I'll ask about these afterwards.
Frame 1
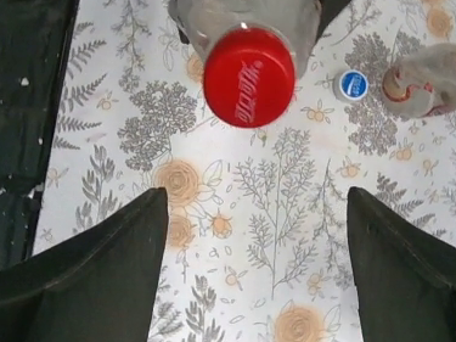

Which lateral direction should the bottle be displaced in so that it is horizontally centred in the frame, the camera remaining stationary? left
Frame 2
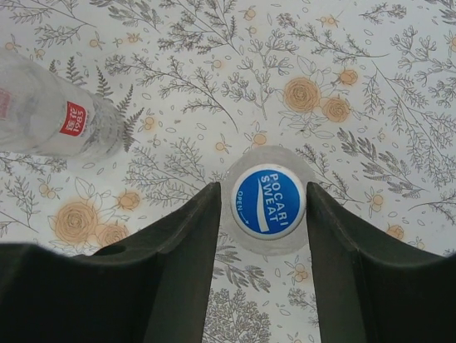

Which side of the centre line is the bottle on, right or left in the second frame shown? left
